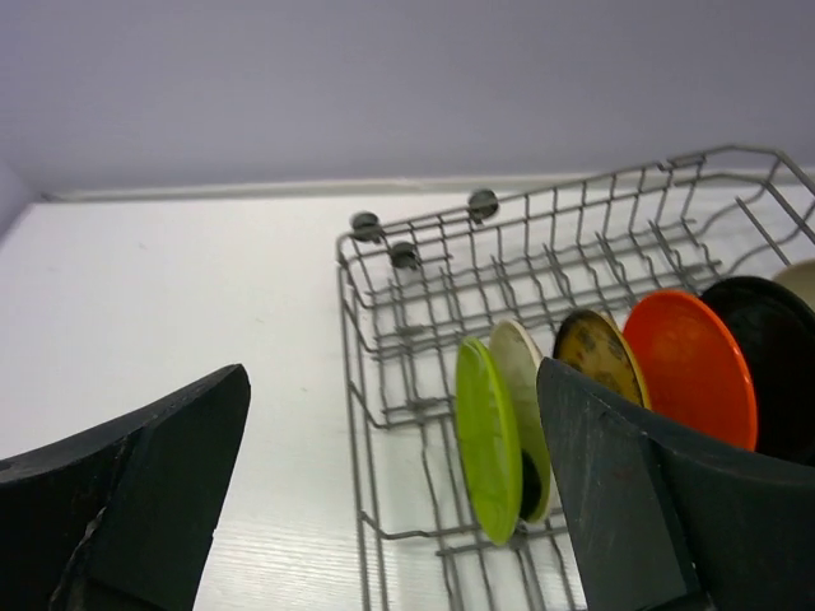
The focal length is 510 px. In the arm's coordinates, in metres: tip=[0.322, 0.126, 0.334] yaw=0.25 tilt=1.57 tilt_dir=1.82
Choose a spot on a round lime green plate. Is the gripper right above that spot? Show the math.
Round lime green plate: pixel (485, 414)
Where the gripper would land: (484, 586)
Offset right in the image ≈ 0.018 m
Offset up in the image ≈ 0.096 m
Image right, in the arm's axes = (cos(yaw), sin(yaw)) = (cos(0.25), sin(0.25)) = (0.969, 0.247)
Image up, in the arm's axes = (-sin(yaw), cos(yaw)) = (-0.247, 0.969)
Move = offset right × image right + offset up × image up = 0.018 × (0.969, 0.247) + 0.096 × (-0.247, 0.969) = (-0.006, 0.097) m
New position = tip + move = (0.322, 0.126) + (-0.006, 0.097) = (0.316, 0.223) m
Distance to move = √((-0.006)² + 0.097²) = 0.097 m
Lined up (within 0.02 m)? 0.097 ≥ 0.02, so no
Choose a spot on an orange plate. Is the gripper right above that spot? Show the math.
Orange plate: pixel (685, 350)
Where the gripper would land: (484, 586)
Offset right in the image ≈ 0.165 m
Offset up in the image ≈ 0.125 m
Image right, in the arm's axes = (cos(yaw), sin(yaw)) = (cos(0.25), sin(0.25)) = (0.969, 0.247)
Image up, in the arm's axes = (-sin(yaw), cos(yaw)) = (-0.247, 0.969)
Move = offset right × image right + offset up × image up = 0.165 × (0.969, 0.247) + 0.125 × (-0.247, 0.969) = (0.129, 0.162) m
New position = tip + move = (0.322, 0.126) + (0.129, 0.162) = (0.451, 0.288) m
Distance to move = √(0.129² + 0.162²) = 0.207 m
Lined up (within 0.02 m)? 0.207 ≥ 0.02, so no
